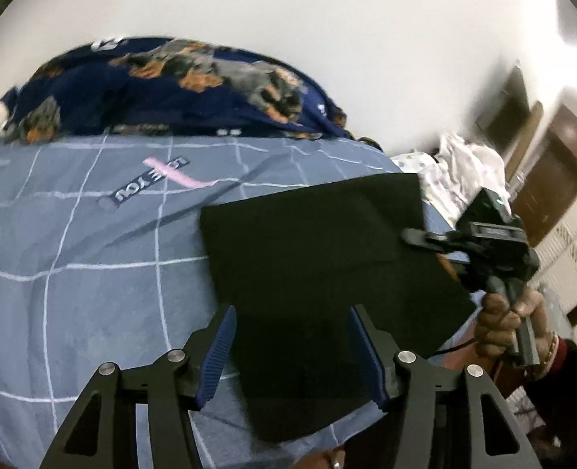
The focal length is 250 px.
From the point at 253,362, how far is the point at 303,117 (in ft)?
1.713

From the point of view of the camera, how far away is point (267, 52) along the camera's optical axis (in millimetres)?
508

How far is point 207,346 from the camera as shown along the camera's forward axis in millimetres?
78

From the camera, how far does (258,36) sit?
1.521 ft

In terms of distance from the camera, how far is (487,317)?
0.575 ft

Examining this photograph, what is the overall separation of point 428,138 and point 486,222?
1093 millimetres

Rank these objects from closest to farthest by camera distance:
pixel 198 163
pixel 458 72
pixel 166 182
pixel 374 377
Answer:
pixel 374 377
pixel 166 182
pixel 198 163
pixel 458 72

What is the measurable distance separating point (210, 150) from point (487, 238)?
0.417 m

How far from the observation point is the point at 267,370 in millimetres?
183

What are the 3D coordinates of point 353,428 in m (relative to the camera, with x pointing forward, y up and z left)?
(0.192, -0.203, -0.069)

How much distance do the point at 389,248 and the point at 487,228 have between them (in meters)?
0.099

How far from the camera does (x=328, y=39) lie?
52.8 cm

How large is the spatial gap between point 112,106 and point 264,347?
1.442 feet

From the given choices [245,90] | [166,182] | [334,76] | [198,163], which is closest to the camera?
[166,182]

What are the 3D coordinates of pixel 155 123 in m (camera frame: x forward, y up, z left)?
(0.359, 0.199, 0.235)

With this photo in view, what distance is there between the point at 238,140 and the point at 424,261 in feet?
1.295

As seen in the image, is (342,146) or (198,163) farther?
(342,146)

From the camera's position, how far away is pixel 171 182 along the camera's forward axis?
12.37 inches

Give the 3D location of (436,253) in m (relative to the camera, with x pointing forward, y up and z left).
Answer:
(0.200, -0.016, -0.139)

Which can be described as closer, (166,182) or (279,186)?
(166,182)

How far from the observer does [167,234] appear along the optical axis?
0.256 m

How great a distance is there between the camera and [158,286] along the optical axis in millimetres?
214

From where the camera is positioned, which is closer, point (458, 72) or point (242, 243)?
point (242, 243)
